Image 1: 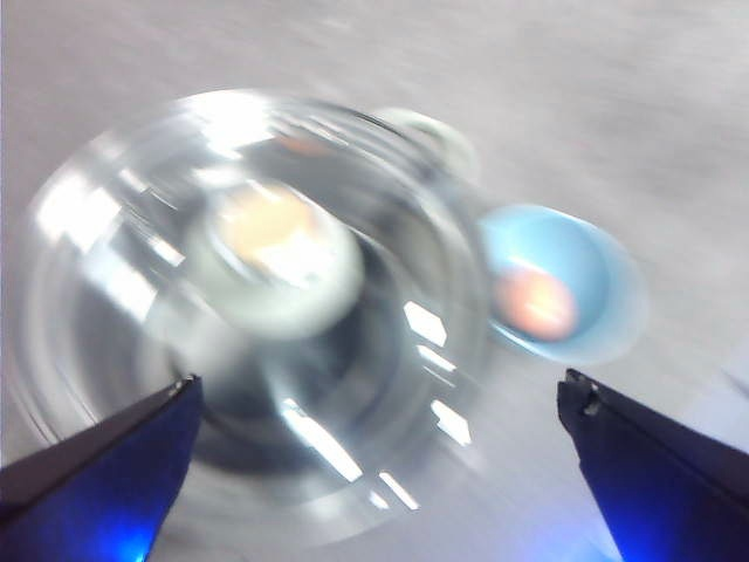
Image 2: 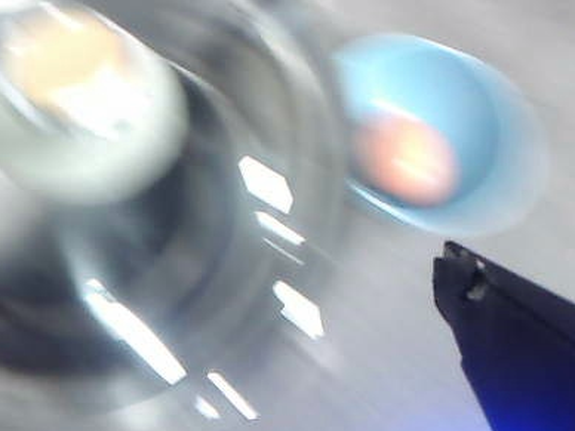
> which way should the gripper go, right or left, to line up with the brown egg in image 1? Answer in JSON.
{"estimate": "right"}
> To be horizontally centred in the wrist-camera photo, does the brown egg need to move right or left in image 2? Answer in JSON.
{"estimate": "left"}
